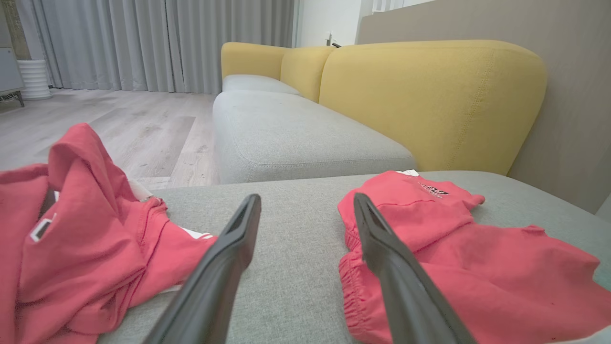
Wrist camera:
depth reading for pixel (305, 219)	28 cm
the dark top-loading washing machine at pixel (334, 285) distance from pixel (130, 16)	not in the image
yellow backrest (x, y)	(429, 95)
